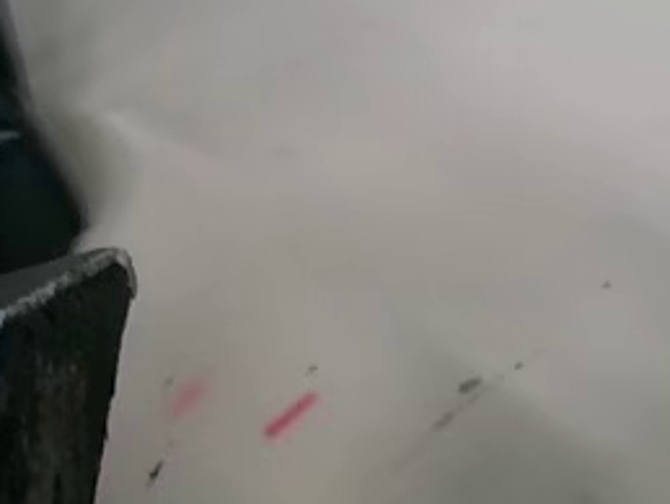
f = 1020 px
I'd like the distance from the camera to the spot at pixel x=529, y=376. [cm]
around 18.4 cm

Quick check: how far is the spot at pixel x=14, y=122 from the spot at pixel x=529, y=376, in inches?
around 4.7 in

